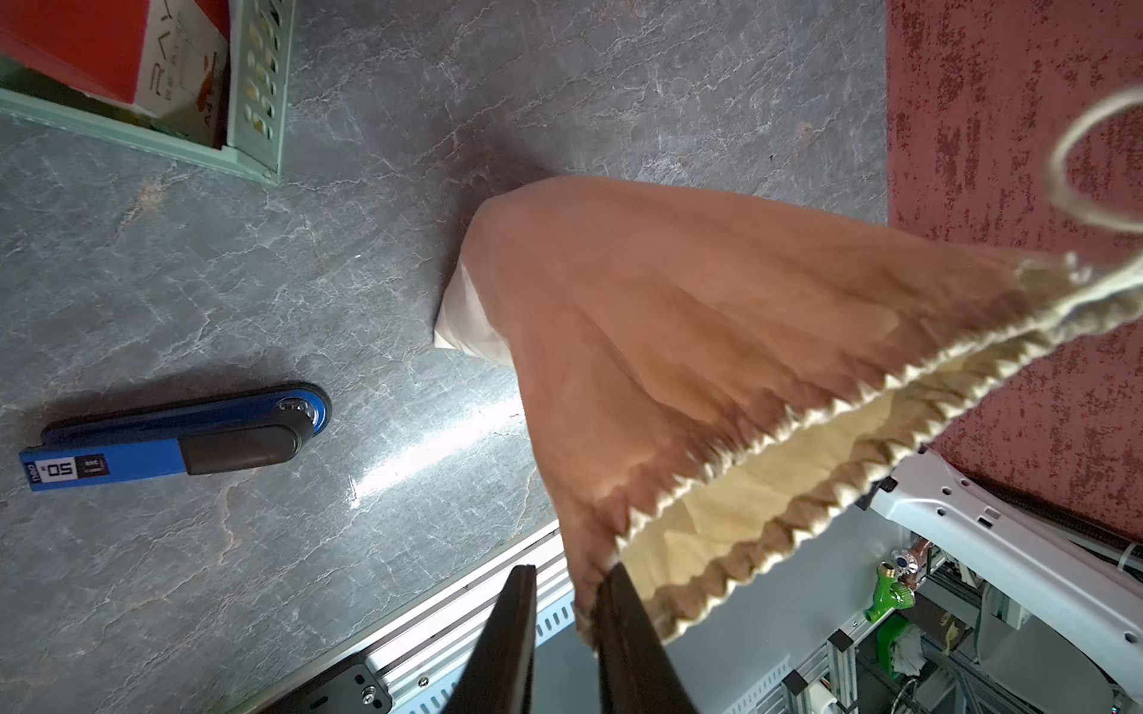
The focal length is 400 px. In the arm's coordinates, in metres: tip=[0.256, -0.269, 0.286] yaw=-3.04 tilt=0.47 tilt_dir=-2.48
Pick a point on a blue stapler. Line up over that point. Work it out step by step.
Blue stapler: at (180, 435)
Spot straight below the gripper: (567, 581)
Offset right in the picture ≈ -0.160 m
Offset up in the picture ≈ -0.029 m, ignoring height (the point only appears above the landing spot because of the viewpoint)
Picture right, in the arm's axes = (cos(yaw), sin(yaw)) = (cos(-3.04), sin(-3.04)) = (-0.995, -0.101)
Picture up, in the arm's axes = (-sin(yaw), cos(yaw)) = (0.101, -0.995)
Move = offset right · picture right + offset up · picture up = -0.160 · (-0.995, -0.101) + (-0.029) · (0.101, -0.995) = (0.156, 0.045) m
New position = tip + move = (0.256, -0.269) + (0.156, 0.045) = (0.412, -0.224) m
Distance to move = √(0.156² + 0.045²) = 0.162 m
Lined up before the move (within 0.02 m)? 0.162 ≥ 0.02, so no
